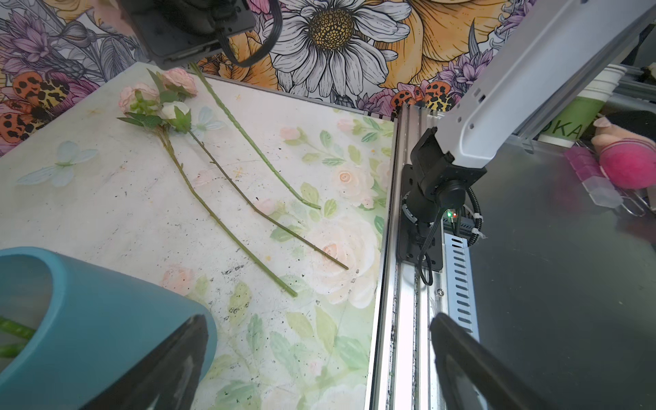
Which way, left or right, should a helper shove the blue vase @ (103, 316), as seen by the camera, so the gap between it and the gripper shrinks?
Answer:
right
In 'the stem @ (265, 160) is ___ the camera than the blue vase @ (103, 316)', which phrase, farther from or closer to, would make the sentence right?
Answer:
farther from
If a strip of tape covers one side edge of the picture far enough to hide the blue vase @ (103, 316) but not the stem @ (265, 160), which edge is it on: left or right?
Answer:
left
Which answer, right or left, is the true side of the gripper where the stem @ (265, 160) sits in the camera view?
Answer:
left
